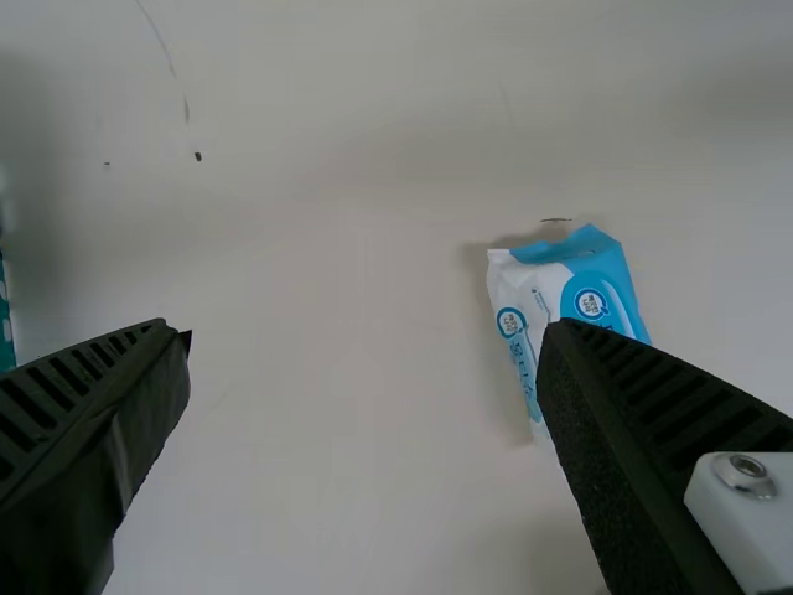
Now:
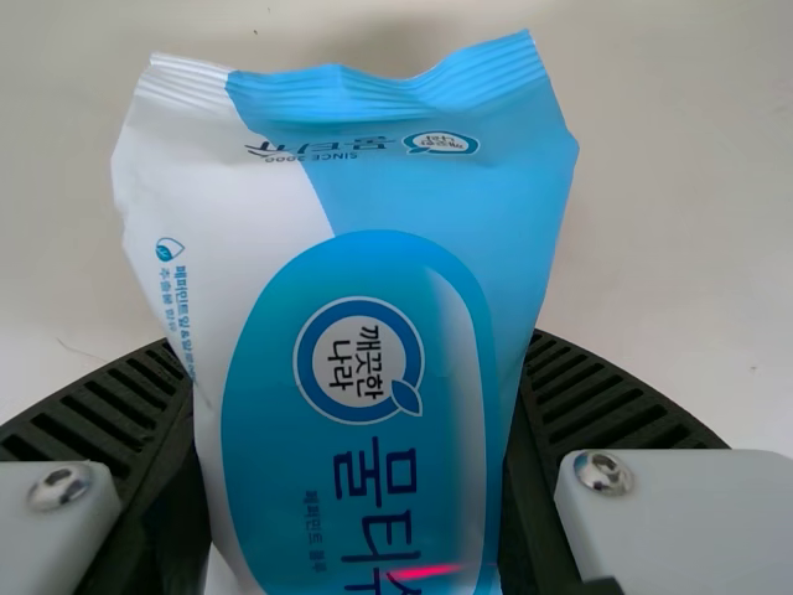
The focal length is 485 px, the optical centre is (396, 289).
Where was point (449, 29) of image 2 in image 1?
[539, 169]
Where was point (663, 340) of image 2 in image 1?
[650, 278]
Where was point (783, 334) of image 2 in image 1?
[694, 269]
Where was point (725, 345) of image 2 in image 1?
[674, 276]
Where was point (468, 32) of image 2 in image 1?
[547, 169]
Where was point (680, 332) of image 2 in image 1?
[656, 274]
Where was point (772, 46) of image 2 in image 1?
[655, 162]
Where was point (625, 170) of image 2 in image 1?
[617, 213]
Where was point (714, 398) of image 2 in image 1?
[677, 299]
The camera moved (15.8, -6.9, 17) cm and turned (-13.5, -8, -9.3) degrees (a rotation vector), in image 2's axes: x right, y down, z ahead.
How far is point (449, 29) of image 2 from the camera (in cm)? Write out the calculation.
Match in image 1: (539, 169)
Lens distortion: small
Without the rotation = (539, 169) rotated by (13.5, 8, 9.3) degrees = (664, 62)
Disparity in x = 664 - 449 = 215 px
Pixels from centre = 664 - 396 = 268 px
Depth = (focal length * move right - pixels from centre * move ahead) / disparity = (485 * 15.8 - 268 * 17) / 215 = (7663 - 4556) / 215 = 3107 / 215 = 14.5 cm
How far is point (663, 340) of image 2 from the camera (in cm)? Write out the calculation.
Match in image 1: (650, 278)
Lens distortion: small
Without the rotation = (650, 278) rotated by (13.5, 8, 9.3) degrees = (760, 208)
Disparity in y = 208 - 340 = -132 px
Pixels from centre = 208 - 289 = -81 px
Depth = (focal length * move down - pixels from centre * move ahead) / disparity = (485 * (-6.9) - (-81) * 17) / (-132) = (-3346.5 - (-1377)) / (-132) = -1969.5 / (-132) = 14.9 cm
